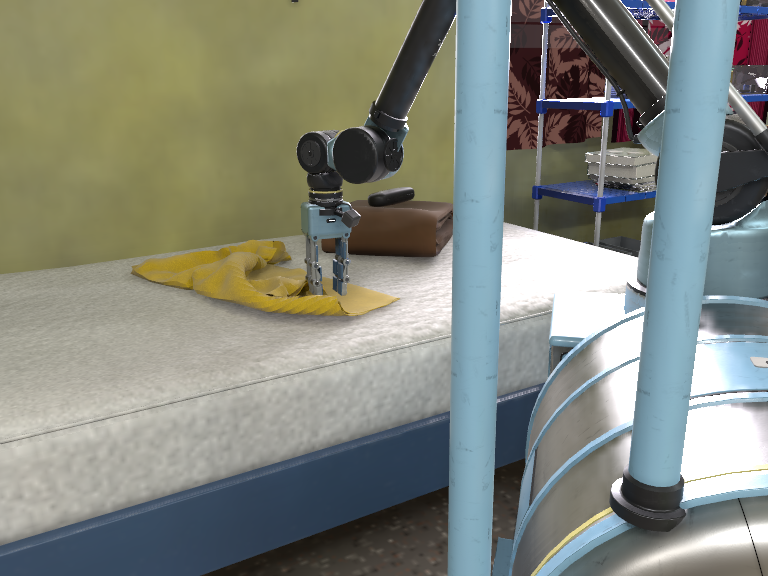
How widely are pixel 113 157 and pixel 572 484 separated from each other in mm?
1542

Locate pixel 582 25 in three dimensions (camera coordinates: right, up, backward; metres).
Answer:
(0.267, 0.353, -0.911)

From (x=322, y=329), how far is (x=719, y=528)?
85.7 cm

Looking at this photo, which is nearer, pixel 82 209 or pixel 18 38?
pixel 18 38

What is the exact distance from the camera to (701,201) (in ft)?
1.244

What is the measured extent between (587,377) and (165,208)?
4.638 feet

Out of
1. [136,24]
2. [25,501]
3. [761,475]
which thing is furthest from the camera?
[136,24]

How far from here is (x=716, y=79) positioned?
0.360 m

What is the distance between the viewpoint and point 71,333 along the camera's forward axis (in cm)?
119.2

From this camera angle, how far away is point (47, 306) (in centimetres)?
133.3

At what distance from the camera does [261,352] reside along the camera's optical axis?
1105 mm

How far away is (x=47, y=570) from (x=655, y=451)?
2.729ft

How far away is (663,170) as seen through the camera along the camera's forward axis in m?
0.386

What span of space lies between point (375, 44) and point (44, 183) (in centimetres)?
100.4

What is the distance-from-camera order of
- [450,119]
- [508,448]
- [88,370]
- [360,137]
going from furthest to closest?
1. [450,119]
2. [508,448]
3. [360,137]
4. [88,370]

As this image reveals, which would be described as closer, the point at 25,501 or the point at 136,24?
the point at 25,501

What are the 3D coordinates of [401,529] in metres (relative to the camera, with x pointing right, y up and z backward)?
(0.038, -0.524, -1.470)

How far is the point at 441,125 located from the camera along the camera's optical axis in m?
2.213

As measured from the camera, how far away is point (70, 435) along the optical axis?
2.983 feet

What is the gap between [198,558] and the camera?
101.7cm

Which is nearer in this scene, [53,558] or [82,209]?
[53,558]

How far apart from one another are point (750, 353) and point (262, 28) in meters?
1.600

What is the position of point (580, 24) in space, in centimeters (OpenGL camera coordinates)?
(26.5, 35.5, -91.3)
